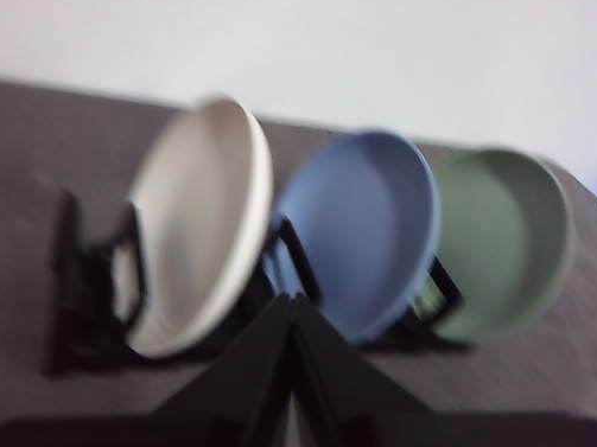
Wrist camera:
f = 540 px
Is the spot at pixel (163, 293) more in the foreground than the spot at pixel (178, 429)? Write 1 for yes and 0 for no.
Answer:
0
what is distance between the spot at pixel (163, 293) and the spot at pixel (51, 320)
Answer:
Straight line: 97 mm.
Please verify whether the lens is less than 220 mm from the spot at pixel (495, 167). Write 1 for yes and 0 for no.
Answer:
0
Please tell me the depth of the spot at pixel (51, 320) as seen from the camera.
Answer:
About 427 mm.
How far away from the viewer does the spot at pixel (434, 222) sit?
Answer:
Somewhere near 422 mm.
Need depth of the spot at pixel (451, 51) from the camera.
Answer:
I'd estimate 815 mm.
